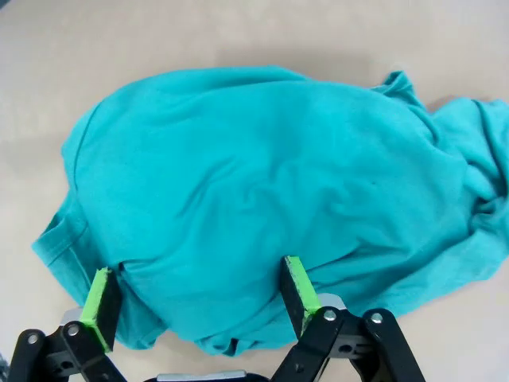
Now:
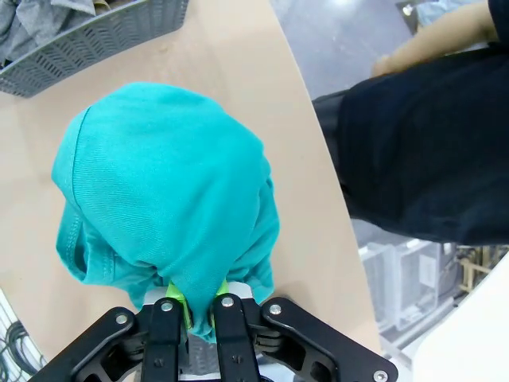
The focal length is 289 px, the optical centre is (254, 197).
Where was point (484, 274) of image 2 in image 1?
out of view
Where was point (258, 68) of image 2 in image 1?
out of view
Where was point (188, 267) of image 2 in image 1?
moved
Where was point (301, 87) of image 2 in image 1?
out of view
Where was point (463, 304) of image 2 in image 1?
out of view
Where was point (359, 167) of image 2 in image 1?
out of view
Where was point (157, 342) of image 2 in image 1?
on the gripper
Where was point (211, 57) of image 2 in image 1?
out of view
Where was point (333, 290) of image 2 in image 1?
out of view
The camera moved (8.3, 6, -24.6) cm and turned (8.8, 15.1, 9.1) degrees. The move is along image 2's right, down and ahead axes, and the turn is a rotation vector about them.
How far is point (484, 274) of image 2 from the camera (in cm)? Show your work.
Match in image 1: out of view, so can't triangulate
Depth ≈ 156.5 cm
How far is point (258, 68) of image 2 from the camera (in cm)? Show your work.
Match in image 1: out of view, so can't triangulate
Depth ≈ 40.8 cm
